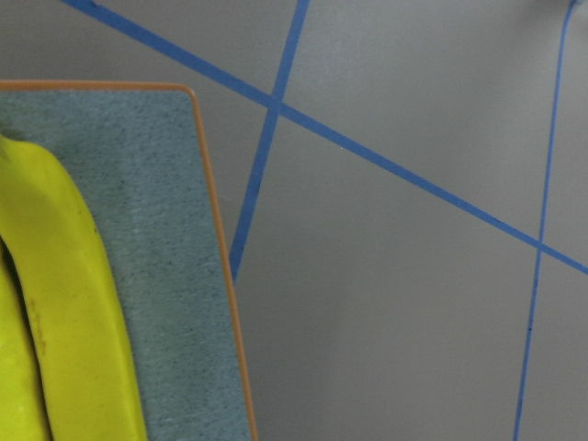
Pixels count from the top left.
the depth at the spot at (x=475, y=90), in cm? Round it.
47 cm
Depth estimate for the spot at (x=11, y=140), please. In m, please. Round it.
0.19 m
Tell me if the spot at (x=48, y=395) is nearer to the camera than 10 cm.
No
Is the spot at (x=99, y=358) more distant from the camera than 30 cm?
No
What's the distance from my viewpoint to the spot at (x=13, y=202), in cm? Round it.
18 cm
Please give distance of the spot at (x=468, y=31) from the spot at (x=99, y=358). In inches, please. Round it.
19 in
